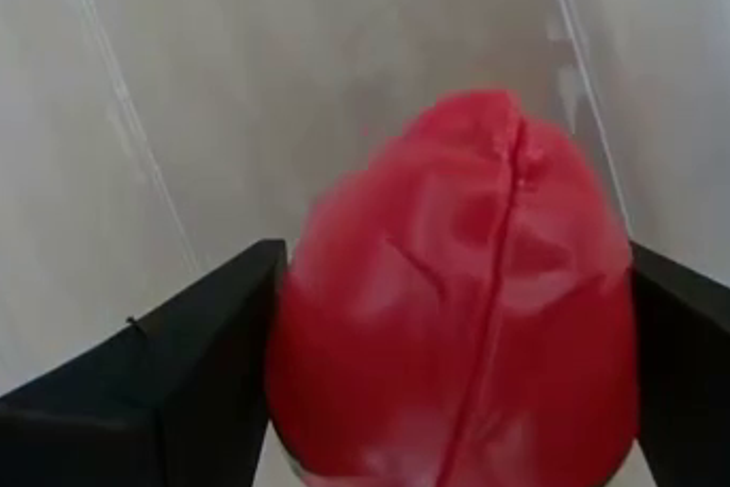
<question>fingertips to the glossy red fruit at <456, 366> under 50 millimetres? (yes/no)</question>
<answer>yes</answer>
